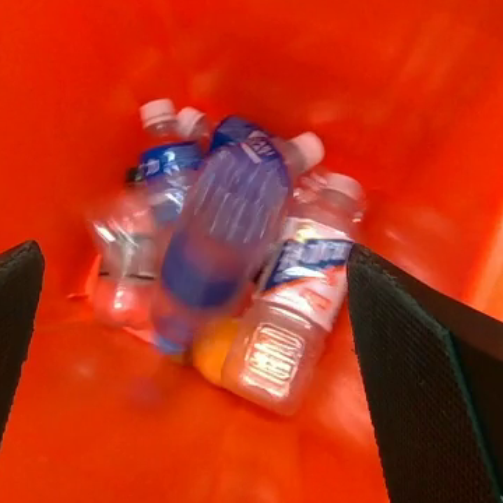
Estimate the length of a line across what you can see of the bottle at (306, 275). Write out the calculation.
Real size ≈ 19.6 cm
Edge pixels: (254, 401), (348, 177)
Size in pixels = √((348 - 254)² + (401 - 177)²) = 243 px
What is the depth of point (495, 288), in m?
0.174
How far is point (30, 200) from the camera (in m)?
0.401
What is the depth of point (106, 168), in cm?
47.9
